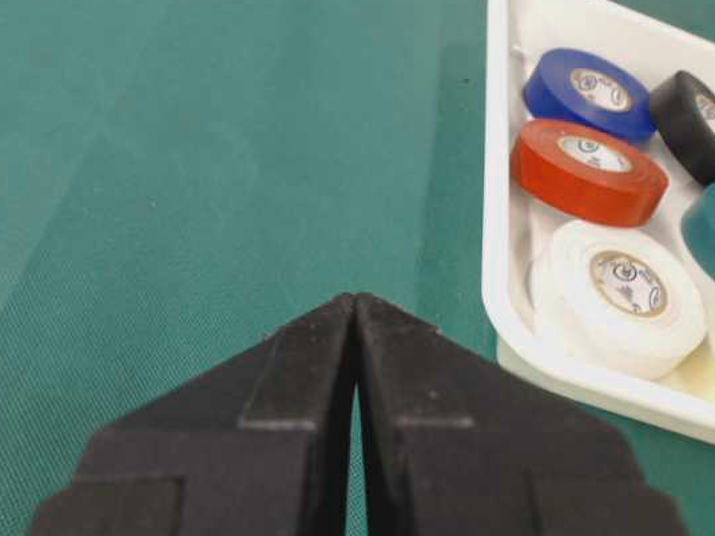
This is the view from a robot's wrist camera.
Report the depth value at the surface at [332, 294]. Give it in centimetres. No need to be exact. 33
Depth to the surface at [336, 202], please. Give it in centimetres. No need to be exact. 37
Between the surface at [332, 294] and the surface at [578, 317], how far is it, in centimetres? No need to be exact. 9
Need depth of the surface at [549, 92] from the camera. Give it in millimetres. 431
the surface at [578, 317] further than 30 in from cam No.
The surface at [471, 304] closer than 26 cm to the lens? No.
